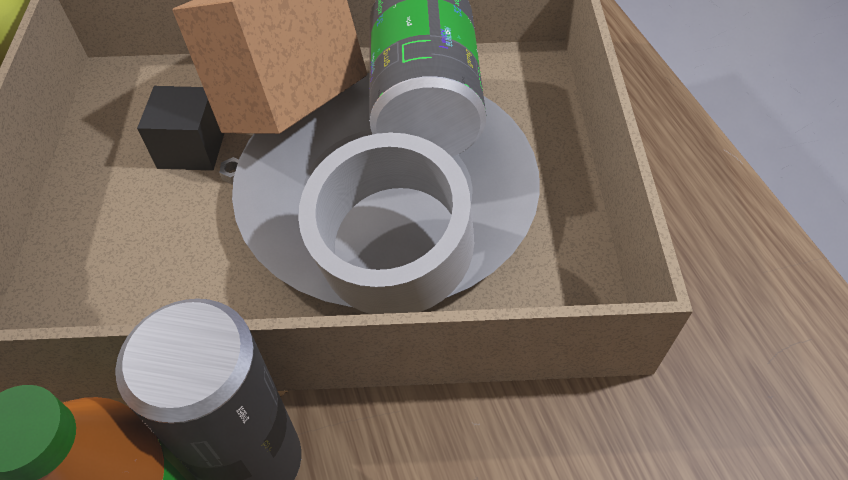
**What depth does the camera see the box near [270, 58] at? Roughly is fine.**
17in

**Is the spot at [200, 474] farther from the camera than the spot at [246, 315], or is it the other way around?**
The spot at [246, 315]

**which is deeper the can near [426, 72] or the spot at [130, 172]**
The spot at [130, 172]

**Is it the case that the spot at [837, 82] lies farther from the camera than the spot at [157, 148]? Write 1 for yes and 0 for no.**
1

